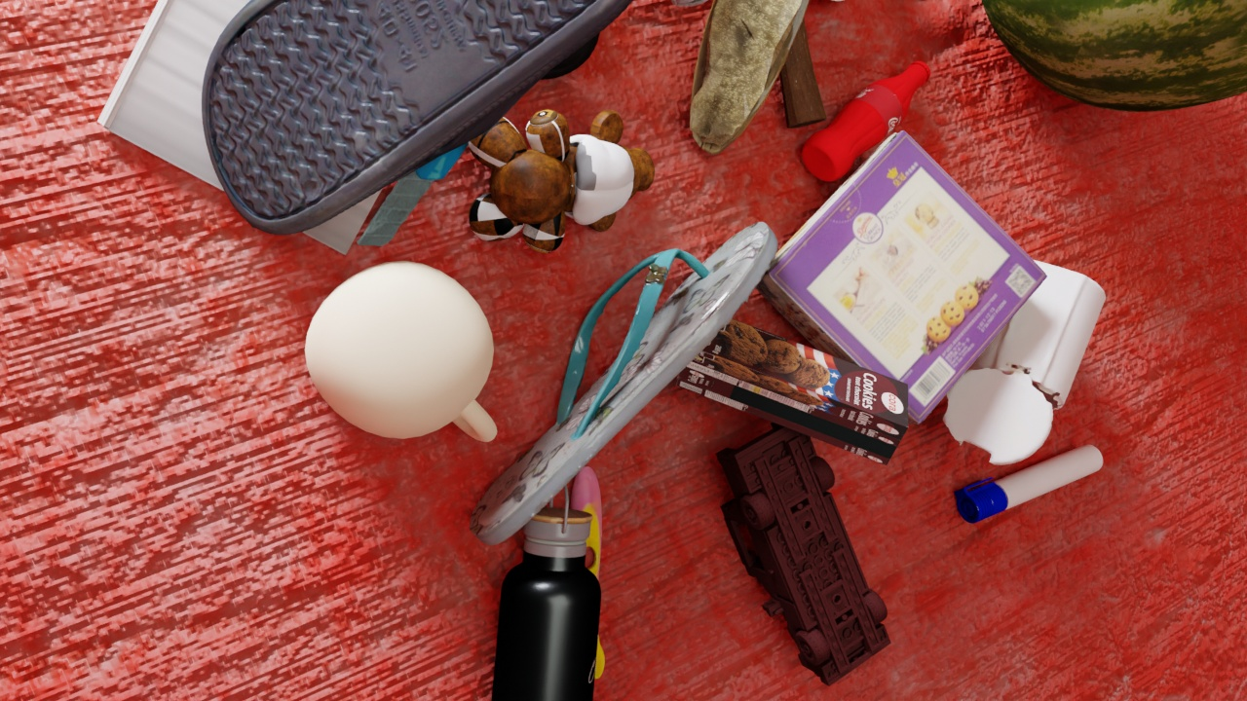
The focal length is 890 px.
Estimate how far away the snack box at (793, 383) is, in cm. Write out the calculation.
Edge pixels: (703, 350), (907, 428)
True size across the line of sight: about 14.1 cm
Size in pixels = sqrt((907 - 703)^2 + (428 - 350)^2) = 218 px
Depth = focal length * true size / size in pixels = 890 * 14.1 / 218 = 57.6 cm
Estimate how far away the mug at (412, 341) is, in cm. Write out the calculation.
Edge pixels: (304, 351), (494, 351)
True size across the line of sight: about 10.4 cm
Size in pixels = 494 - 304 = 190 px
Depth = focal length * true size / size in pixels = 890 * 10.4 / 190 = 48.7 cm
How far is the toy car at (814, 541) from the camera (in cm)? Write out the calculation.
Edge pixels: (755, 439), (851, 671)
True size across the line of sight: about 17.0 cm
Size in pixels = sqrt((851 - 755)^2 + (671 - 439)^2) = 251 px
Depth = focal length * true size / size in pixels = 890 * 17.0 / 251 = 60.3 cm
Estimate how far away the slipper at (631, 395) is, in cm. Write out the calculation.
Edge pixels: (774, 235), (474, 534)
True size across the line of sight: about 25.5 cm
Size in pixels = sqrt((774 - 474)^2 + (534 - 235)^2) = 424 px
Depth = focal length * true size / size in pixels = 890 * 25.5 / 424 = 53.5 cm
